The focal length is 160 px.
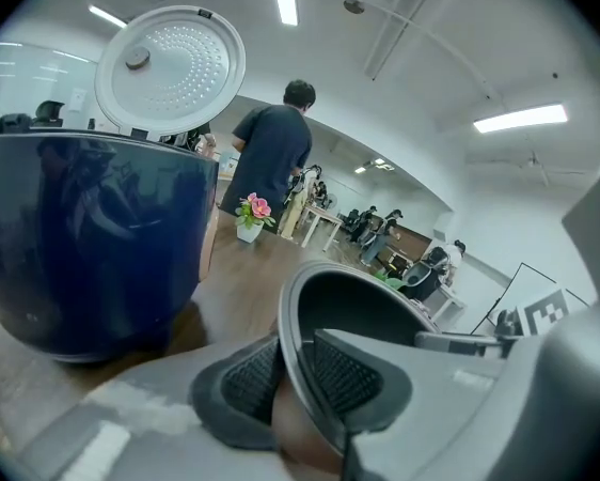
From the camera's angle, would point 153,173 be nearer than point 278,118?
Yes

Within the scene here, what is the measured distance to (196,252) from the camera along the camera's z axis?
0.455 feet

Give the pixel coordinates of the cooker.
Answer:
(87,238)

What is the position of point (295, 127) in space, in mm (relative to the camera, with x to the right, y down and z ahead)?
(-25, -705, 901)

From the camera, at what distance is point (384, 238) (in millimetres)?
3738

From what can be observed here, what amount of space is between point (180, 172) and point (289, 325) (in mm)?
129

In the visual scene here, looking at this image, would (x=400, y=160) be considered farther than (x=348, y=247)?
No

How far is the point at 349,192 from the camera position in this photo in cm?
558.2

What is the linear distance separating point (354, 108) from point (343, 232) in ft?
13.143

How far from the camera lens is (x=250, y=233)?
47.8 centimetres

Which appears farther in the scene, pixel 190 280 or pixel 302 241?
pixel 302 241

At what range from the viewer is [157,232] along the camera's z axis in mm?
89

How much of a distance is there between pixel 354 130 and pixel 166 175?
3.093 metres

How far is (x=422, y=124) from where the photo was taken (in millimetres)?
2185

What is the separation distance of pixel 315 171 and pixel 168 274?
9.879 feet

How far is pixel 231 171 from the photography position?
7.906 feet

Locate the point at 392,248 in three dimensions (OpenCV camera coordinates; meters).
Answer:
(2.364, 0.184, 3.828)

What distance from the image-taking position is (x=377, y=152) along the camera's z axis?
2.451 metres
